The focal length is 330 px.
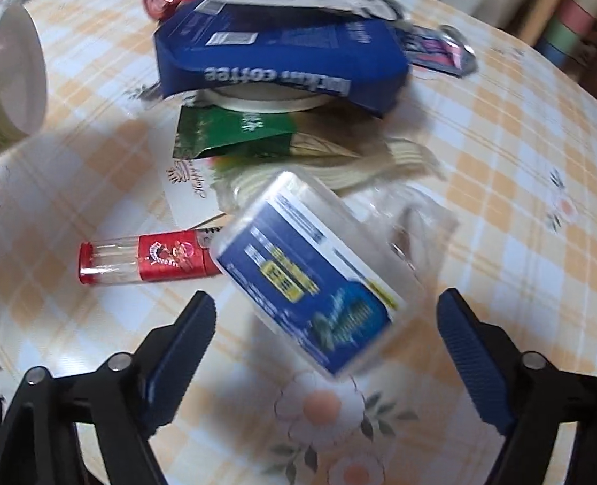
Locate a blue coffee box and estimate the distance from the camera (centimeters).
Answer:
(274, 53), 15.6 centimeters

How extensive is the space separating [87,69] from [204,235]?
0.22 meters

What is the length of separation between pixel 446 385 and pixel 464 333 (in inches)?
2.93

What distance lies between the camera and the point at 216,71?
0.15m

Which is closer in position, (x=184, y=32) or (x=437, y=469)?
(x=437, y=469)

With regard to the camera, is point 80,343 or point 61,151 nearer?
point 80,343

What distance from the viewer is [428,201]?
7.36 inches

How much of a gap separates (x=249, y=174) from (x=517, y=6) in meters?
0.51

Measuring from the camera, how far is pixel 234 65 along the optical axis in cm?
14.9

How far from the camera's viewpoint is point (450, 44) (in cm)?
24.5

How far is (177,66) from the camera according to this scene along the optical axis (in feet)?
0.49

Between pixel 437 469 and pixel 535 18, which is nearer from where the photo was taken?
pixel 437 469

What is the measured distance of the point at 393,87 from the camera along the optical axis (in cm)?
16.6

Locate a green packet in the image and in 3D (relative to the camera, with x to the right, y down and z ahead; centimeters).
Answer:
(231, 128), at (-3.4, -5.6, 15.7)

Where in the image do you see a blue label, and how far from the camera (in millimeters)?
[317,272], 122 millimeters

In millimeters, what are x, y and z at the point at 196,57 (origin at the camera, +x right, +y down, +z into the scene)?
(-57, -97, 151)

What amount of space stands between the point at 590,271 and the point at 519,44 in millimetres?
337

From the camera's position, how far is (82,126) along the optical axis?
0.634ft

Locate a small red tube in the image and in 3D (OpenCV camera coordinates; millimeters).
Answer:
[146,262], at (-75, 11, 149)

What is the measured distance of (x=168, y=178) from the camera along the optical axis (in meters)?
0.18

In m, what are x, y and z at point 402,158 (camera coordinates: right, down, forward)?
(0.060, -0.048, 0.178)
